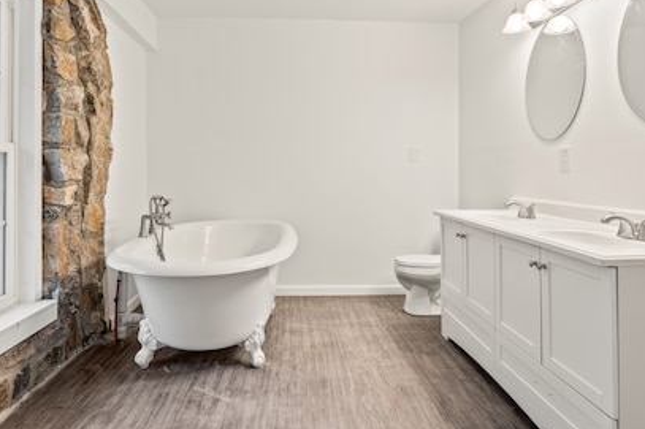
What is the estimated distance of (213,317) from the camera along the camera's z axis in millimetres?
2331

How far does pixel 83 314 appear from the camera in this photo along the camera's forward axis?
261 cm

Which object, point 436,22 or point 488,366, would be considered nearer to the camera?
point 488,366

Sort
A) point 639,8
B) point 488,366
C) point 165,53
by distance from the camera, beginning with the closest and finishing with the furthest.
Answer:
point 639,8
point 488,366
point 165,53

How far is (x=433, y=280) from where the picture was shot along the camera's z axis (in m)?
3.28

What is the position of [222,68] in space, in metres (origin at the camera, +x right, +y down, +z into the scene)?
(-0.81, -1.18, 3.67)

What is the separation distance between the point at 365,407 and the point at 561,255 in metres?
1.04

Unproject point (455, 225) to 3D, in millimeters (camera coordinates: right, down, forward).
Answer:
(731, 53, 2651)

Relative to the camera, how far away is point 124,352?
2640mm

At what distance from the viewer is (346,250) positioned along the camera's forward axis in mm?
3877

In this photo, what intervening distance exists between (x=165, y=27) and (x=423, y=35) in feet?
6.88

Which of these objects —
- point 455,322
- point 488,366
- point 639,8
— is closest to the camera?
point 639,8

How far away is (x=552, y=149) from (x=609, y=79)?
53 cm

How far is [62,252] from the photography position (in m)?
2.37

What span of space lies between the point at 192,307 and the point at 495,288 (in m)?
1.42

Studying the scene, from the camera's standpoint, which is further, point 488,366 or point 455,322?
point 455,322

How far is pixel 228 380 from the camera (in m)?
2.34

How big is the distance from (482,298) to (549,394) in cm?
59

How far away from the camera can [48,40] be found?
221 cm

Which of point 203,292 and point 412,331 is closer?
point 203,292

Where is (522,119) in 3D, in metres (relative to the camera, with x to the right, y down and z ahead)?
(1.22, -0.59, 2.91)

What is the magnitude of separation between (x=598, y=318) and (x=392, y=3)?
261 cm

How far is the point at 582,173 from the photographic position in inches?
91.6
